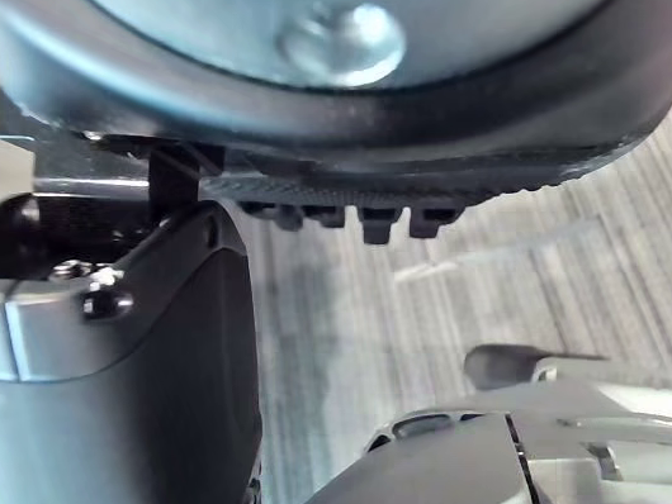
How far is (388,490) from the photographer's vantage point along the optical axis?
3.32 inches

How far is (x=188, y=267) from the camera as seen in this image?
2.38 inches

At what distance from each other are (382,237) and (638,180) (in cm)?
62.3

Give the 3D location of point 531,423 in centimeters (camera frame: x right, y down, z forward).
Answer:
(4.3, 3.8, 8.7)

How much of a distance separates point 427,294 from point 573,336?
207mm

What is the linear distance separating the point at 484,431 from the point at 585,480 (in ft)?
0.073

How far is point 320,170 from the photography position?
0.239 feet

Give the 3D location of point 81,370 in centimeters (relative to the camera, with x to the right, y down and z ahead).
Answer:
(-3.2, 1.5, 4.8)

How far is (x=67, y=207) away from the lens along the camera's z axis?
2.33 inches

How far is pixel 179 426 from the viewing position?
0.059 metres

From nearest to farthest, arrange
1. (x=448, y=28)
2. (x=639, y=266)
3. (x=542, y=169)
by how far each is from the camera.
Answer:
(x=448, y=28) → (x=542, y=169) → (x=639, y=266)

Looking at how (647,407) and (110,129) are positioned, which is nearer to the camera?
(110,129)

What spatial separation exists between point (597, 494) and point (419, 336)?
22.73 inches

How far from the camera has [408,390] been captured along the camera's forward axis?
0.618 metres

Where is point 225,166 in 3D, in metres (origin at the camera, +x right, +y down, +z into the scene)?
(-0.021, -0.016, 0.072)

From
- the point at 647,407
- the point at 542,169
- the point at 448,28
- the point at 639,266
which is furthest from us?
the point at 639,266

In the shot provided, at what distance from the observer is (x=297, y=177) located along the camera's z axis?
76 mm

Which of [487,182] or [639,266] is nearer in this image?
[487,182]

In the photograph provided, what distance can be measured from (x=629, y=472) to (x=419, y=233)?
66 millimetres

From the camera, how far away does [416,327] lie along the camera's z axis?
0.637 m

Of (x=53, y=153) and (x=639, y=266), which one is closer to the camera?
(x=53, y=153)

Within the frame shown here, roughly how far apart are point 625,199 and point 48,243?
68.9 centimetres

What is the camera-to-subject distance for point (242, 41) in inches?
1.95
